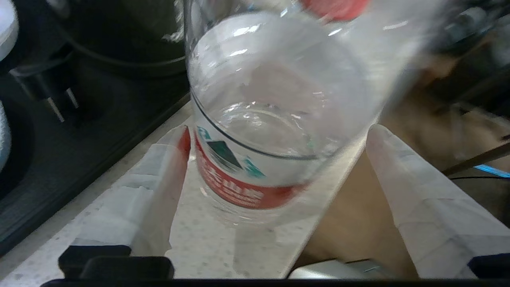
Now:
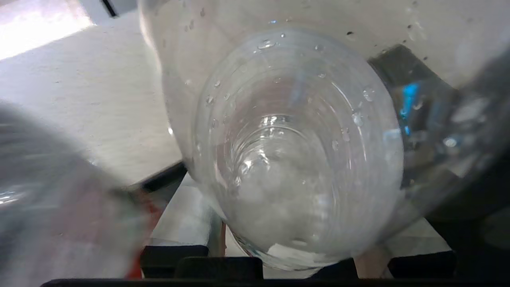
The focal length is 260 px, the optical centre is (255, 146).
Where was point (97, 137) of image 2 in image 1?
out of view
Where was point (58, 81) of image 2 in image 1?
out of view
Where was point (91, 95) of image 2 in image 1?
out of view
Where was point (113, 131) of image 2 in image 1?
out of view
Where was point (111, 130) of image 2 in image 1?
out of view
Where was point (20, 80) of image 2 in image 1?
out of view
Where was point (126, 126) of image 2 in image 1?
out of view
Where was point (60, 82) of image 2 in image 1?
out of view
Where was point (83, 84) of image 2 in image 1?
out of view
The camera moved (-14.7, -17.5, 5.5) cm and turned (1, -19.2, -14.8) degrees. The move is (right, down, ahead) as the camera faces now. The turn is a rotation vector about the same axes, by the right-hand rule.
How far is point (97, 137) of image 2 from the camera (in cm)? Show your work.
Same point in image 1: out of view, so can't triangulate
Depth ≈ 26.1 cm
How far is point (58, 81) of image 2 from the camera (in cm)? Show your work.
Same point in image 1: out of view, so can't triangulate
Depth ≈ 29.3 cm
